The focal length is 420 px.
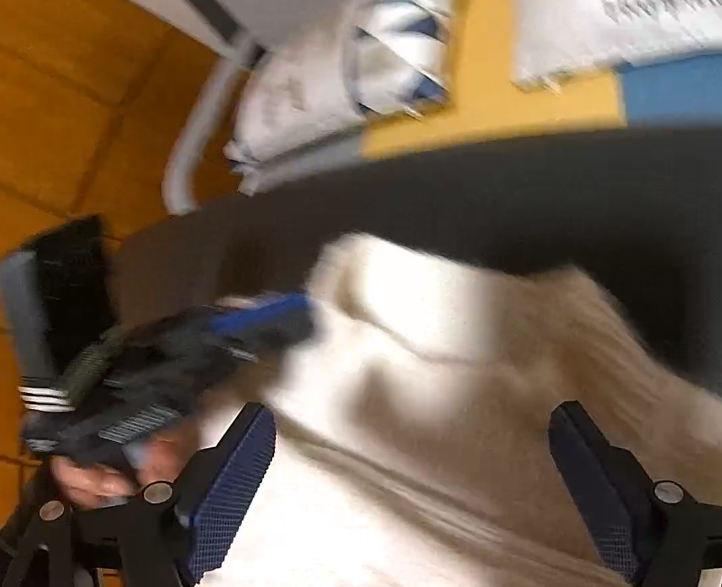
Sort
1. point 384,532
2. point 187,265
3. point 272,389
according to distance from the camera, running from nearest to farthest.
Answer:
1. point 384,532
2. point 272,389
3. point 187,265

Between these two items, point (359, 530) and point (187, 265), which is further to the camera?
point (187, 265)

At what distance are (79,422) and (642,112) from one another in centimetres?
48.0

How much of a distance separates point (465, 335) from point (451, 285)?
0.023 metres

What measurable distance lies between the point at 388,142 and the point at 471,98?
13.6cm

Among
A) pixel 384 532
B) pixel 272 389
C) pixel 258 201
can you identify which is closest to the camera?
pixel 384 532

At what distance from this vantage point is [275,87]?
648mm

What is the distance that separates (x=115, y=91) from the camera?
1049 mm

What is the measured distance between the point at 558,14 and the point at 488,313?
0.388 meters

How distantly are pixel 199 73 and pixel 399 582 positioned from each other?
156.6 cm

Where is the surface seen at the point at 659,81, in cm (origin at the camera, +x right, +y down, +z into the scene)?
(29.2, -21.8, 29.3)

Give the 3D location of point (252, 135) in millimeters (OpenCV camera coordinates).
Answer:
(-204, -287, 704)

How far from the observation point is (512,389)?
0.129 metres

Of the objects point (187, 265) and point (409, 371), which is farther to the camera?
point (187, 265)

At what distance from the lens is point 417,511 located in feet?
0.432

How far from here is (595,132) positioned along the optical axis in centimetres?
15.1

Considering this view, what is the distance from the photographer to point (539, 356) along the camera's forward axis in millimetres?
127

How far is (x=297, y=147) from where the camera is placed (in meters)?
0.694

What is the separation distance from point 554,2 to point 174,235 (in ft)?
1.824

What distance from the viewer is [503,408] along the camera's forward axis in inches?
5.10

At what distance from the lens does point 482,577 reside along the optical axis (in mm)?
105

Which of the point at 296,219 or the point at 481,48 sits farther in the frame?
the point at 481,48

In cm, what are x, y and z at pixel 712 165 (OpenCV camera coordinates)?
(13.0, -5.0, 10.7)
